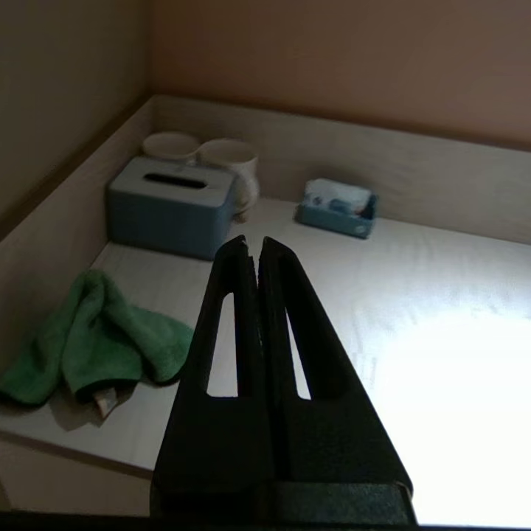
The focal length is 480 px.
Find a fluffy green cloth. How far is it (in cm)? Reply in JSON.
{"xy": [102, 341], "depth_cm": 48.2}
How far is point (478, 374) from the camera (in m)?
0.543
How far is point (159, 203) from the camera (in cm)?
62.5
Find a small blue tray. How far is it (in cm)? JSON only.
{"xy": [345, 223], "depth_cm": 74.3}
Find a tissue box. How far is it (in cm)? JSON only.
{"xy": [171, 198], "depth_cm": 62.1}
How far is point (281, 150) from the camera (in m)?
0.770
